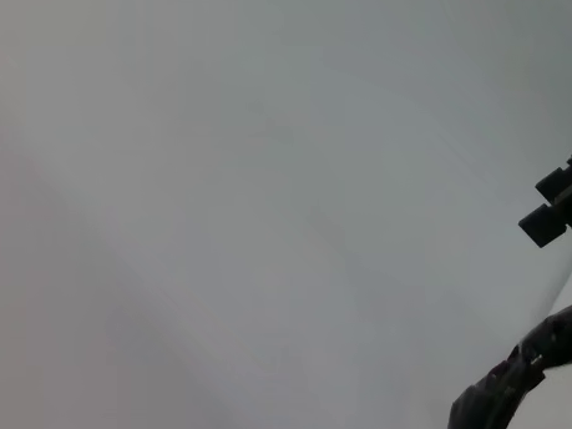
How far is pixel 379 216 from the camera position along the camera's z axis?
0.547 metres

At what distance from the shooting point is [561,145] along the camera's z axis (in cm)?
74.7

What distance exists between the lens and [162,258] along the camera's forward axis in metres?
0.422

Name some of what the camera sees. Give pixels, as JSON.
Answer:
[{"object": "handle", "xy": [538, 367]}]

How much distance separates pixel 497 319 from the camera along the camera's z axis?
587mm

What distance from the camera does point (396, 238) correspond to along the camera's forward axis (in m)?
0.551

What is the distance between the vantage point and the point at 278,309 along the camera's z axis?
460mm

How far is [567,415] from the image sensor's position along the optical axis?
1.566 feet

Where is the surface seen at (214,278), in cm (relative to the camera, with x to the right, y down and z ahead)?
(-4.1, 3.7, 43.9)

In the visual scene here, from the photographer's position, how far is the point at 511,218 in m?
0.650

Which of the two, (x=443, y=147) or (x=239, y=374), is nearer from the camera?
(x=239, y=374)

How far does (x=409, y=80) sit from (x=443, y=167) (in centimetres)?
7.8

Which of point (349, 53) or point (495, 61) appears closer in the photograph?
point (349, 53)

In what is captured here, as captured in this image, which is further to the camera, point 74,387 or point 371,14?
point 371,14

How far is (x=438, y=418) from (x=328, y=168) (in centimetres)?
18.1

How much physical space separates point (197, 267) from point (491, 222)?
294mm

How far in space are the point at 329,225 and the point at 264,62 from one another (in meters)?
0.123

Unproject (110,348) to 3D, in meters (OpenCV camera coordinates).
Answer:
(-0.088, 0.067, 0.382)
